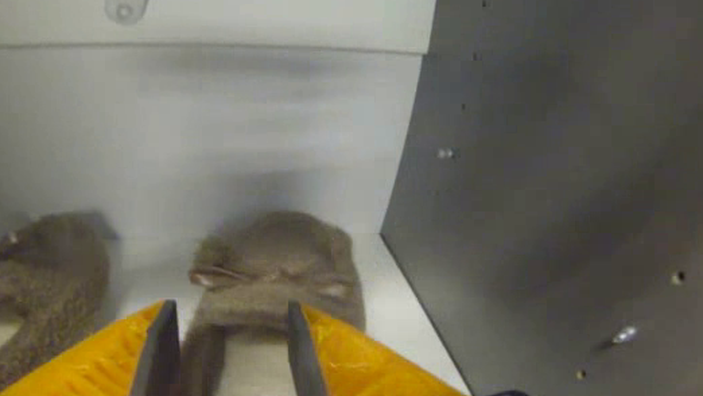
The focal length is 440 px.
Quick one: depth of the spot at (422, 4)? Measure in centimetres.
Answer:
24.1 centimetres
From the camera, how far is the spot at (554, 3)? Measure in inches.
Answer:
6.0 inches
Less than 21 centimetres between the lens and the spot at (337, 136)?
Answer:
no
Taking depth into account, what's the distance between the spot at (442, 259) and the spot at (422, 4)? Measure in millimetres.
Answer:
174 millimetres
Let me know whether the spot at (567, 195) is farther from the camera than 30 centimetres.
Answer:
no
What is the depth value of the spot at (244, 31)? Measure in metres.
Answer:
0.222 metres
